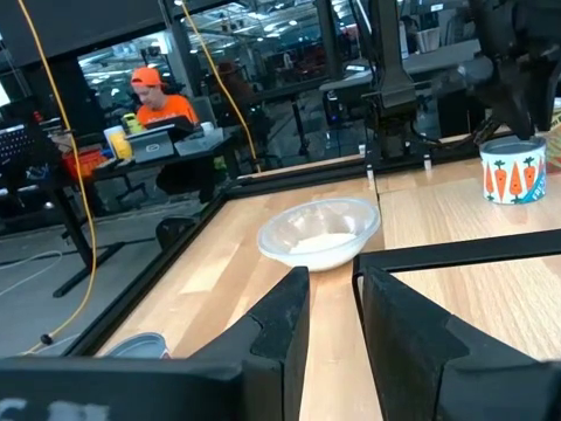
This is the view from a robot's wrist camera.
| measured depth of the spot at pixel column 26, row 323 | 2.49 m |
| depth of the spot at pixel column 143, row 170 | 2.12 m |
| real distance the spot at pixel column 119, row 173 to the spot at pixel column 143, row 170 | 0.13 m |
